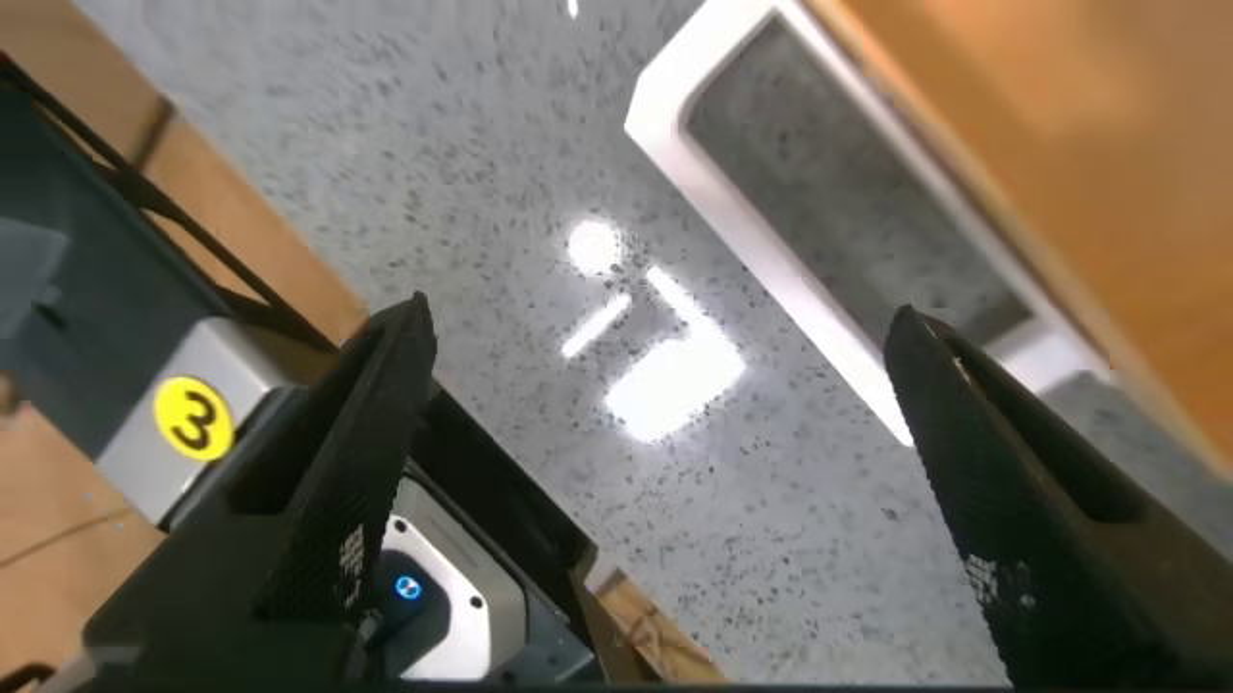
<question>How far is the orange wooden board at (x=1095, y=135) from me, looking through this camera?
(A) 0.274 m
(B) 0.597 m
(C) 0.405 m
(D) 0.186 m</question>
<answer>(D)</answer>
